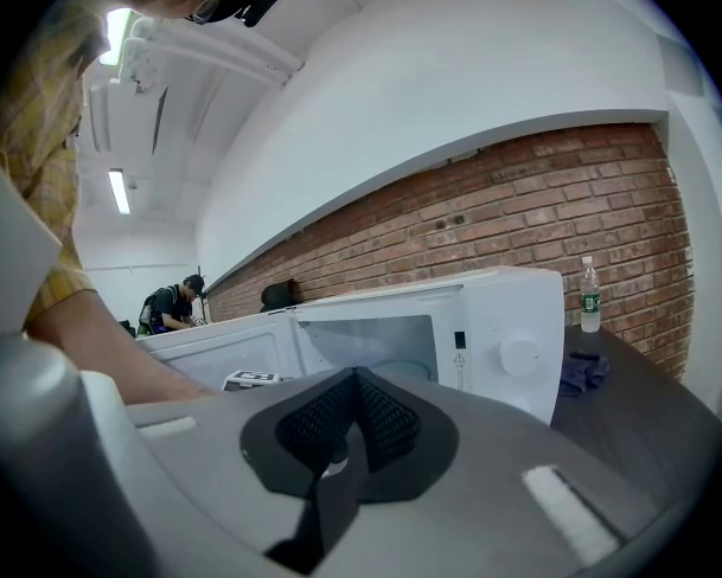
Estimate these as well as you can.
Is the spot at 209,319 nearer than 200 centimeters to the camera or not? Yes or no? no
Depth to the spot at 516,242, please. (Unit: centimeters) approximately 49.3 centimeters
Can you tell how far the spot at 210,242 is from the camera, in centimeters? approximately 218.4 centimeters
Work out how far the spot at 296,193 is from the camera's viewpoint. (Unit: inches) approximately 35.0 inches
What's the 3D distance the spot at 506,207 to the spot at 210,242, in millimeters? approximately 3292 millimeters
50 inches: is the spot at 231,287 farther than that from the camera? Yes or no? yes
